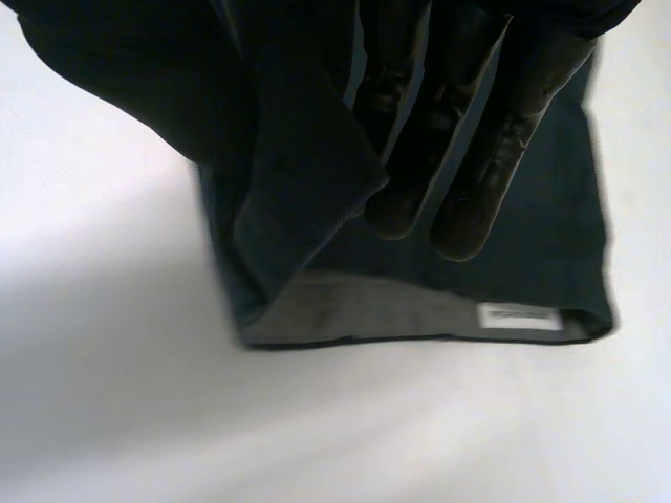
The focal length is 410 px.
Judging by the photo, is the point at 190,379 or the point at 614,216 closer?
the point at 190,379

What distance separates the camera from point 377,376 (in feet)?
0.808

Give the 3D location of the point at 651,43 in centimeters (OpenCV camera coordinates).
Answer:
(38.3, -24.6, 49.1)

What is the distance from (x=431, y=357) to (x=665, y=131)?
16.37 inches

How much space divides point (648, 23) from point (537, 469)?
545 millimetres

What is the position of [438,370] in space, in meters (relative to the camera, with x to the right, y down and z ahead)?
(0.067, 0.077, 0.259)

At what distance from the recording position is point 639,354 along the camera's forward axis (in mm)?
333

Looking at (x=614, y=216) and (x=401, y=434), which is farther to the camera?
(x=614, y=216)

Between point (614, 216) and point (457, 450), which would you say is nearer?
point (457, 450)

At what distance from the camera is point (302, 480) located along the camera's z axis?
22.1cm

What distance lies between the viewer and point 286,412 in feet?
0.748

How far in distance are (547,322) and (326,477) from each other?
18.8 centimetres

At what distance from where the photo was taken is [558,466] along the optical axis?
0.273 metres

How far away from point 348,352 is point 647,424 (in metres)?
0.257

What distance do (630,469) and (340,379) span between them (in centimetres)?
23.5

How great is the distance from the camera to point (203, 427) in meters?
0.216

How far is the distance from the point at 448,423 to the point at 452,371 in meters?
0.032

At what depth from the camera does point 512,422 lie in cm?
26.7

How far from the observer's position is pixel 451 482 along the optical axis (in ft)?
0.800

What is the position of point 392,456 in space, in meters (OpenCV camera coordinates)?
(0.035, 0.121, 0.238)

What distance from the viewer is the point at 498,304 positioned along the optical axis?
0.286 metres
